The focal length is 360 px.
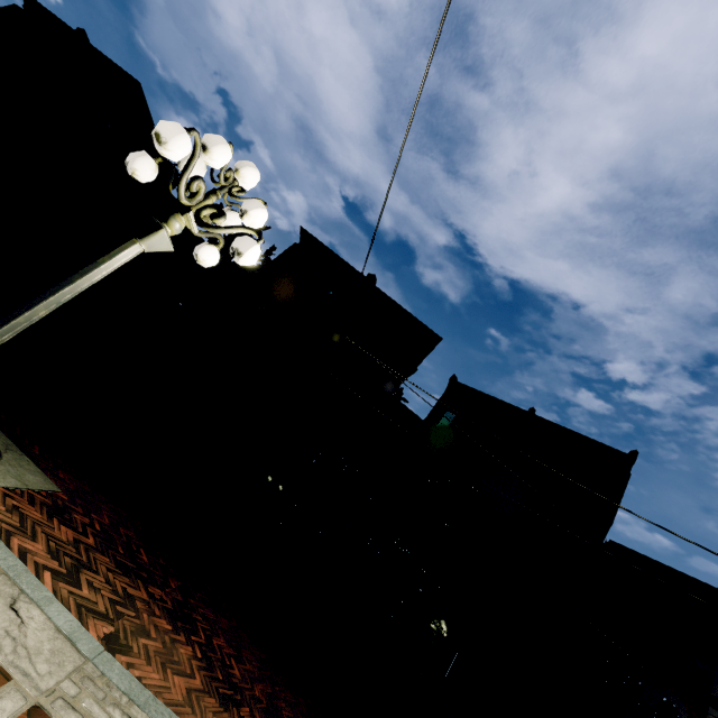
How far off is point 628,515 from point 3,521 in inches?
3744

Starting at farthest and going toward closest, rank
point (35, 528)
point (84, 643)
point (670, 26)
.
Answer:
point (670, 26) → point (35, 528) → point (84, 643)

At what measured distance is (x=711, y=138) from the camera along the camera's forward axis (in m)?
77.3

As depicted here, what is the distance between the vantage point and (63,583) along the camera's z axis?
353 cm

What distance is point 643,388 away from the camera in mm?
78875

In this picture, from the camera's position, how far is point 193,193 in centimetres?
306

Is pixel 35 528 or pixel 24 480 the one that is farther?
pixel 24 480

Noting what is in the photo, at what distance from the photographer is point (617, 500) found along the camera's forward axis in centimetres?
1733

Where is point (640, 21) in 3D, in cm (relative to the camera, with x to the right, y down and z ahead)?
(6223, -7466, 7950)

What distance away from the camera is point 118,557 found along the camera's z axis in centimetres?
491

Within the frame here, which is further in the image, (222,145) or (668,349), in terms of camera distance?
(668,349)

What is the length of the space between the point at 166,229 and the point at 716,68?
122m

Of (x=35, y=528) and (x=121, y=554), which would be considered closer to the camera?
(x=35, y=528)

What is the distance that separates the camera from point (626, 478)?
1788cm

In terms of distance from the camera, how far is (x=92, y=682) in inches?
101

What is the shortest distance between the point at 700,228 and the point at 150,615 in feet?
366

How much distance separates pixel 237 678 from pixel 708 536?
95.4m

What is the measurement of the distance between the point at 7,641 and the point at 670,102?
396ft

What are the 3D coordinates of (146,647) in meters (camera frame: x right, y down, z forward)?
(-2.18, 2.97, 3.69)

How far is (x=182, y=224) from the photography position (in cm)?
304

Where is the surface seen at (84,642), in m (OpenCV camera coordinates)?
(-2.16, 2.23, 2.83)

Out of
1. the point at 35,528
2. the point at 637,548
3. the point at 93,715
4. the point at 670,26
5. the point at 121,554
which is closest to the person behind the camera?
the point at 93,715

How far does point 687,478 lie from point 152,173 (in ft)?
324
